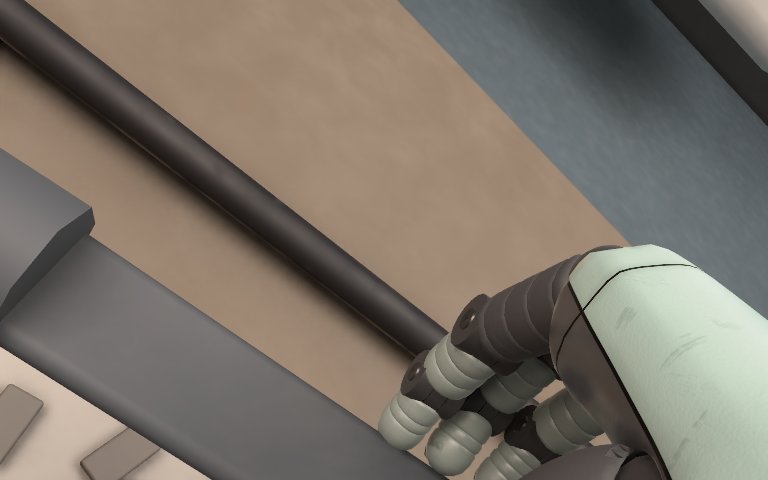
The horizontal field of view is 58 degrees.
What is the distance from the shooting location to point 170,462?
1.005 ft

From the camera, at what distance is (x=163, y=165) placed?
39.0 centimetres

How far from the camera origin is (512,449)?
200 mm

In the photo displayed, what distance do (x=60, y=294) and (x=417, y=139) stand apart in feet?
1.25

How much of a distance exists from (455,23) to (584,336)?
2.16 metres

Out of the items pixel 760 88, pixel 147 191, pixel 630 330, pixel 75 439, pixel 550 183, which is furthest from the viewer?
pixel 760 88

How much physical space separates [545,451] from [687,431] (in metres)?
0.12

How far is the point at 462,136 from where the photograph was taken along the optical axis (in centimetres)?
55.6

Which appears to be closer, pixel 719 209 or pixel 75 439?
pixel 75 439

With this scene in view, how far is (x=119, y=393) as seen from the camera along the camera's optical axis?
16.3 centimetres

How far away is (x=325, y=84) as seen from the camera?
49.6 centimetres

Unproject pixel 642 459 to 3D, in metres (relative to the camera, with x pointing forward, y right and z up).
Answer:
(0.096, 0.035, -0.030)

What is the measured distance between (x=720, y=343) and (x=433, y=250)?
1.239ft

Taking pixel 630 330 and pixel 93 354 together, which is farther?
pixel 93 354

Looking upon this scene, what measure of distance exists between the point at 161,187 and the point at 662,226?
2144 millimetres

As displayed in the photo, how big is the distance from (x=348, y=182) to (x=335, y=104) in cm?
6.5

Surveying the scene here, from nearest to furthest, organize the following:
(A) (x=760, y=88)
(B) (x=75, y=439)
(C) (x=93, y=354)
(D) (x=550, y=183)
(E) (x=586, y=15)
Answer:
(C) (x=93, y=354) < (B) (x=75, y=439) < (D) (x=550, y=183) < (E) (x=586, y=15) < (A) (x=760, y=88)

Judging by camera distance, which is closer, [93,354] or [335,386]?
[93,354]

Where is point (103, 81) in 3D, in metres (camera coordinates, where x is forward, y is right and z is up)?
(0.361, -0.145, 0.082)

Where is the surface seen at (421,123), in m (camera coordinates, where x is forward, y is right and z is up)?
(0.535, 0.029, 0.089)

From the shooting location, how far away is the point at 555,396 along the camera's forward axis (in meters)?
0.20

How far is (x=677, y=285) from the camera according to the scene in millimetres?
116

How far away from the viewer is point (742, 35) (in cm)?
201.8
